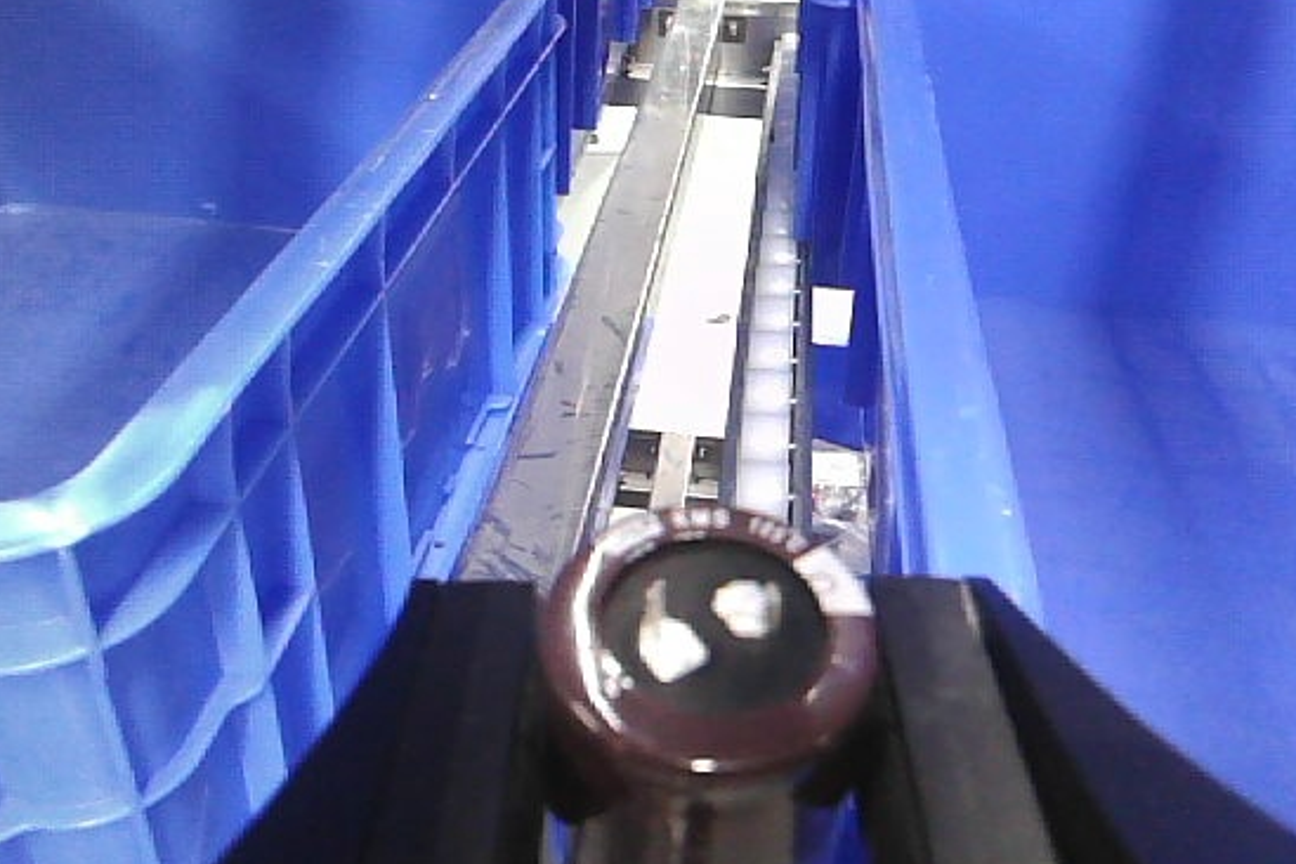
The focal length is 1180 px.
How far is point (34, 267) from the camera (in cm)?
55.1
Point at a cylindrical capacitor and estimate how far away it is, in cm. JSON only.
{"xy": [707, 638], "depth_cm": 9.5}
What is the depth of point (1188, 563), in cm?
42.3
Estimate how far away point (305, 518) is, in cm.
27.4
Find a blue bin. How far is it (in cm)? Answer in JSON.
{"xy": [251, 249], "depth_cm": 57.7}
